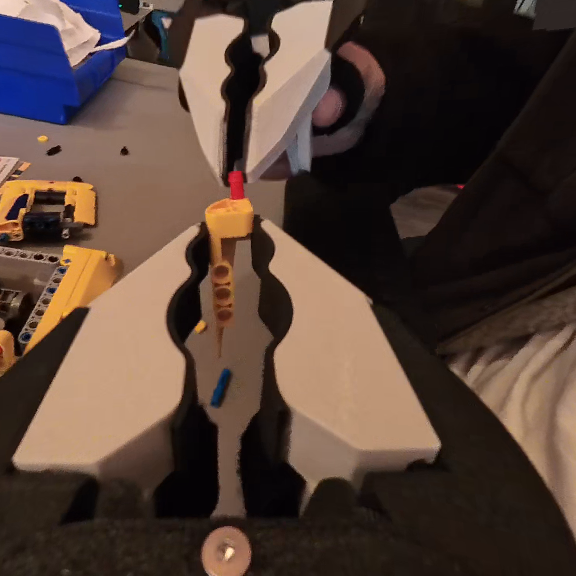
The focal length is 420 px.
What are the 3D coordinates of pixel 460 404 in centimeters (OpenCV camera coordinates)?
(2.9, 2.0, 7.8)

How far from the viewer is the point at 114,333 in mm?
84

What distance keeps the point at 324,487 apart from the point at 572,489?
0.202 metres

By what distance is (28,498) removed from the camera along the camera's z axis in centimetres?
5.6

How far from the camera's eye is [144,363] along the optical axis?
7.8 cm

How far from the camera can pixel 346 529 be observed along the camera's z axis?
0.055 m

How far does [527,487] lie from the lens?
0.221 ft

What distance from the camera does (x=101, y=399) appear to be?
7.1 centimetres

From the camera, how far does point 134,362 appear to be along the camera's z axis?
7.8cm

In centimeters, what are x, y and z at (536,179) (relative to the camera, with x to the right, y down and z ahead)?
(14.2, -6.5, 26.3)

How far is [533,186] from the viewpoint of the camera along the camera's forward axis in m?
0.267

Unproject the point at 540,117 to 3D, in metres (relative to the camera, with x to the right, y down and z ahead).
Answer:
(0.145, -0.101, 0.260)

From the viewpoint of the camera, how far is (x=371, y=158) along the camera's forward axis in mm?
321
